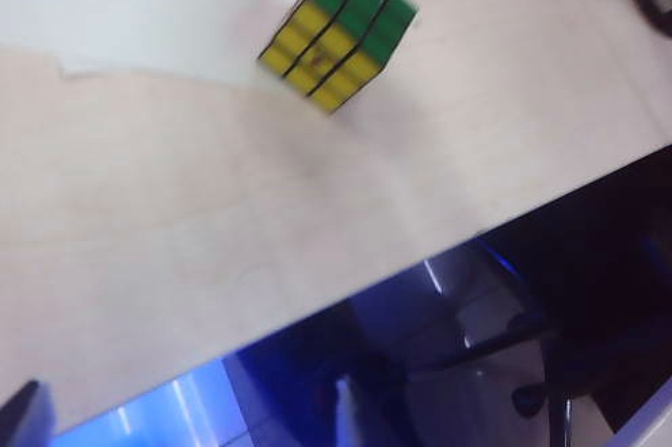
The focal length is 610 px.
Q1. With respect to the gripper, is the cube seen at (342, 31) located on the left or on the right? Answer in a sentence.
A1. Relative to my fingers, the cube seen at (342, 31) is on my right.

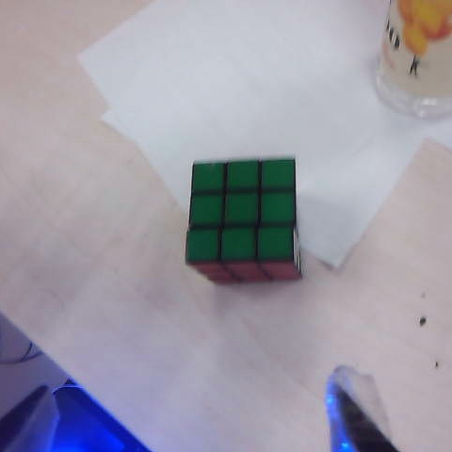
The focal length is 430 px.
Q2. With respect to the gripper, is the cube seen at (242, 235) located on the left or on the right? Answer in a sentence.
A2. Relative to my fingers, the cube seen at (242, 235) is on my right.

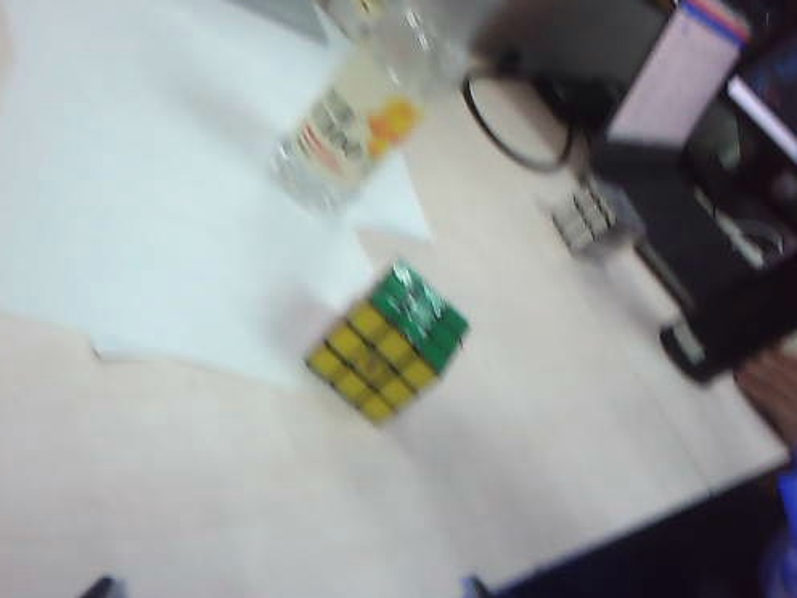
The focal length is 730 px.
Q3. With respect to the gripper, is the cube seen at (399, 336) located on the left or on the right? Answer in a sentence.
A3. Relative to my fingers, the cube seen at (399, 336) is on my right.

